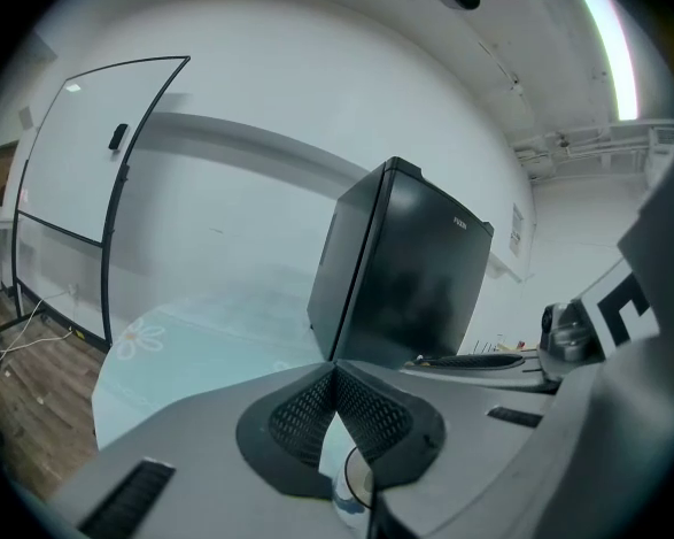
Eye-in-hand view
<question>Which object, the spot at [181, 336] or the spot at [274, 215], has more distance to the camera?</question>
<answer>It would be the spot at [274, 215].</answer>
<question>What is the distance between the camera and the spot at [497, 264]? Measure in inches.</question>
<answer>Depth: 56.6 in.</answer>
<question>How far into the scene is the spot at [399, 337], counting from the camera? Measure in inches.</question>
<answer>Roughly 13.5 in from the viewpoint.</answer>
